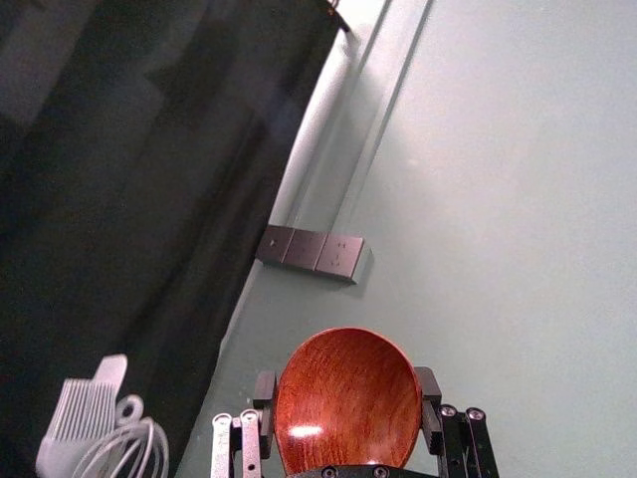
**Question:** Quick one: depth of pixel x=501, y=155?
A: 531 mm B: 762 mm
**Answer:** B: 762 mm

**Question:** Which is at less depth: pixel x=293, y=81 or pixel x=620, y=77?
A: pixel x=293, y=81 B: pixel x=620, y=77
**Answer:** B: pixel x=620, y=77

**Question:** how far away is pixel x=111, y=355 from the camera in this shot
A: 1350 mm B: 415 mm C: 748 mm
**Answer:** C: 748 mm

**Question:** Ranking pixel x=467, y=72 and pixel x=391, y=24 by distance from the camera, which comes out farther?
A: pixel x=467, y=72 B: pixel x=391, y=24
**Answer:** B: pixel x=391, y=24

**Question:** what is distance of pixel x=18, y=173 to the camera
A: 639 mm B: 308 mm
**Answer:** A: 639 mm

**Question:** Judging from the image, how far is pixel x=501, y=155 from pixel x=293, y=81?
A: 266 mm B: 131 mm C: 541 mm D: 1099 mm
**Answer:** C: 541 mm

